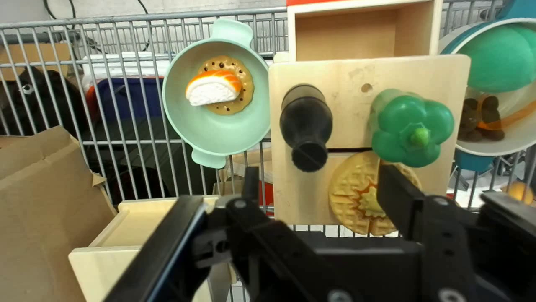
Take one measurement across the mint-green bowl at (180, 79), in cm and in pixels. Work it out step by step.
Actual size ≈ 11.8 cm
Edges: (190, 44), (254, 144)
Size in pixels = √((254 − 190)² + (144 − 44)²) = 119 px
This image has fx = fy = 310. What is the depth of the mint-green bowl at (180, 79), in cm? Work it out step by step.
Distance from the camera = focal length × actual size / size in pixels = 310 × 11.8 / 119 = 30.7 cm
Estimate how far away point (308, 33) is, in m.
0.316
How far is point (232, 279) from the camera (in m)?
0.457
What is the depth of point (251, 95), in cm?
34.6
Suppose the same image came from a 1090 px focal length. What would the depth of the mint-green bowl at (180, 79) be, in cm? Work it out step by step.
Distance from the camera = focal length × actual size / size in pixels = 1090 × 11.8 / 119 = 108.1 cm
